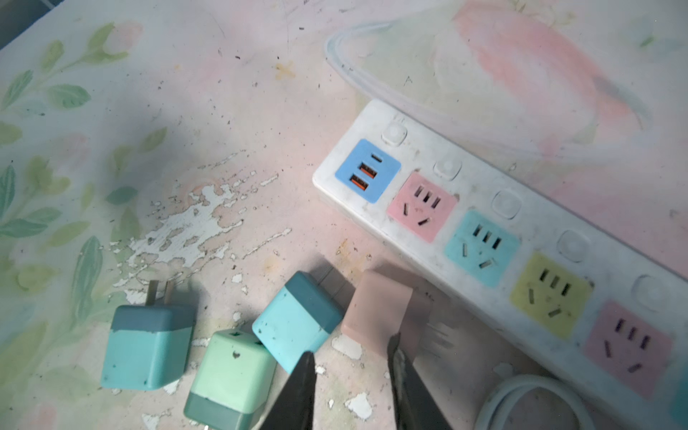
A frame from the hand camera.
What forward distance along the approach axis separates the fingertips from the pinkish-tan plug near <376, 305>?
About 2 inches
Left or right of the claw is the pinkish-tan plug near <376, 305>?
Right
